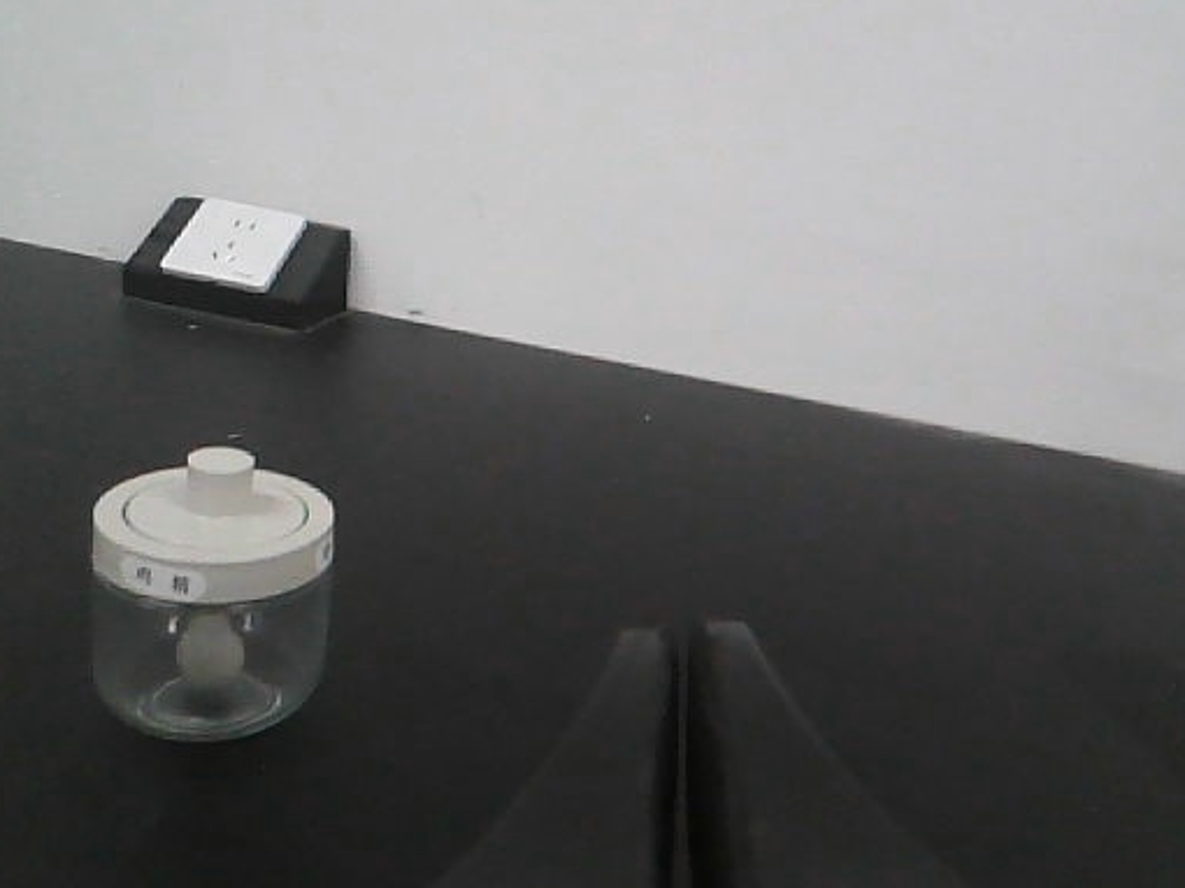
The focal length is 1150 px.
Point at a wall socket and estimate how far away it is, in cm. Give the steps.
Position in the image: (238, 245)
Opposite edges: (179, 233), (286, 255)
Apparent span = √((286 − 179)² + (255 − 233)²) = 109 px
Real span ≈ 8.8 cm
Distance = focal length × real span ÷ apparent span = 1150 × 8.8 ÷ 109 = 92.8 cm
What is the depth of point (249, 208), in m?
0.948
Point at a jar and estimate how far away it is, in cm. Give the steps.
Position in the image: (212, 552)
Opposite edges: (213, 447), (213, 738)
Apparent span = 738 − 447 = 291 px
Real span ≈ 10.4 cm
Distance = focal length × real span ÷ apparent span = 1150 × 10.4 ÷ 291 = 41.1 cm
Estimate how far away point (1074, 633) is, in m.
0.622
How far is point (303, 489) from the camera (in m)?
0.449
